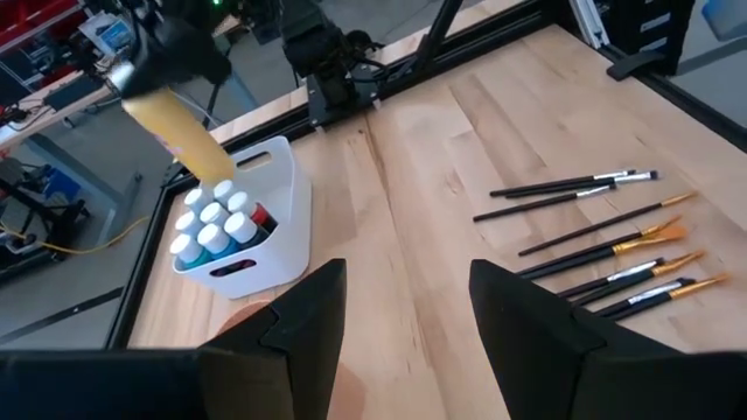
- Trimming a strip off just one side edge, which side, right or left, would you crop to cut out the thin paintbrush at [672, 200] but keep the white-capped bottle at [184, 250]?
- right
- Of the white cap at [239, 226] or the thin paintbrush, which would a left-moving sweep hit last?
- the white cap
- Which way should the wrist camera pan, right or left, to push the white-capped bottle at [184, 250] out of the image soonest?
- right
